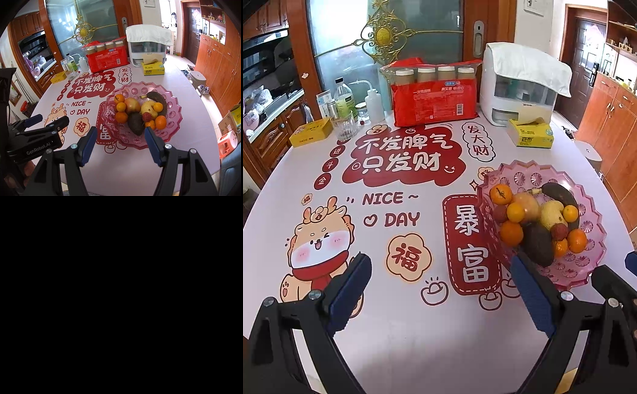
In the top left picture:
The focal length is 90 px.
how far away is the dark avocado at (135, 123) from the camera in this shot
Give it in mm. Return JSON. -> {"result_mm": 281}
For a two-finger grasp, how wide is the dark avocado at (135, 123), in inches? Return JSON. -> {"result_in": 2.0}
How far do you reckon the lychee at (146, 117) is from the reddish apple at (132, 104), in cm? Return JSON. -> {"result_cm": 6.9}
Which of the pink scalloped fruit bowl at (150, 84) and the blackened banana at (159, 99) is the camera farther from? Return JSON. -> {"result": "pink scalloped fruit bowl"}
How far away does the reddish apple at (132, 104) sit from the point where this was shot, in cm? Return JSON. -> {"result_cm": 31.4}
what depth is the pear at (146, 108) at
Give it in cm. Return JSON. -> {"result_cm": 29.9}
